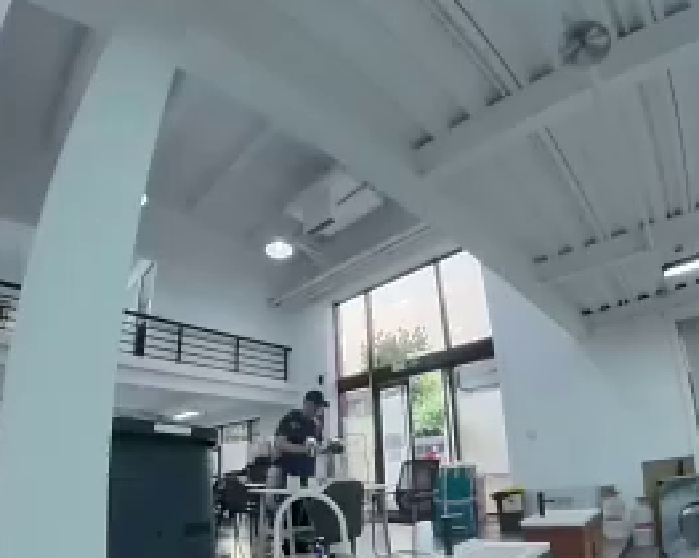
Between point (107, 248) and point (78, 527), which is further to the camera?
point (107, 248)

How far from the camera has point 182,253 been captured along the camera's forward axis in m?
7.384

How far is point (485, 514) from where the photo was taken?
4754mm

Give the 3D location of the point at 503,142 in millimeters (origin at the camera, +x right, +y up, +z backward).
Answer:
(802, 729, -2057)

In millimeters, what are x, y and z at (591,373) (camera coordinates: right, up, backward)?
(3074, -1093, -4609)

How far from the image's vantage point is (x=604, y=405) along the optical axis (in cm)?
437.1

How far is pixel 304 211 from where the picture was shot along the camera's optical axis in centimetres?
690.0

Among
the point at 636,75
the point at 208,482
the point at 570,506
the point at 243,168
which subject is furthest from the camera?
the point at 243,168

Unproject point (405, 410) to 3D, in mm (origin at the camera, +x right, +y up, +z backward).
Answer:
(964, -2190, -6466)

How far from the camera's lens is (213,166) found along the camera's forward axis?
6609mm

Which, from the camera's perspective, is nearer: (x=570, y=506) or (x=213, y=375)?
(x=570, y=506)

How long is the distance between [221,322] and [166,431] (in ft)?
22.939

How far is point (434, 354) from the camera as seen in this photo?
646.9 cm

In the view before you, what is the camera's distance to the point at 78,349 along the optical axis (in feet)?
2.233

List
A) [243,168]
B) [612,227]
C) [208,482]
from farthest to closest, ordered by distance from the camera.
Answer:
[243,168], [612,227], [208,482]

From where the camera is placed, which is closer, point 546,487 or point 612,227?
point 612,227

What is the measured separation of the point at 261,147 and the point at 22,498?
6.204 meters

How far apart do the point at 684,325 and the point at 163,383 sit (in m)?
7.723

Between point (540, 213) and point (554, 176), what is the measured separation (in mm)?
423

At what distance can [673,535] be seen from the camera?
3.008 meters

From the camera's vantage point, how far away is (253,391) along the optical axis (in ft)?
24.530

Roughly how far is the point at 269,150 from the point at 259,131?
1.092 feet

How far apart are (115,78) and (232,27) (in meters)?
0.679
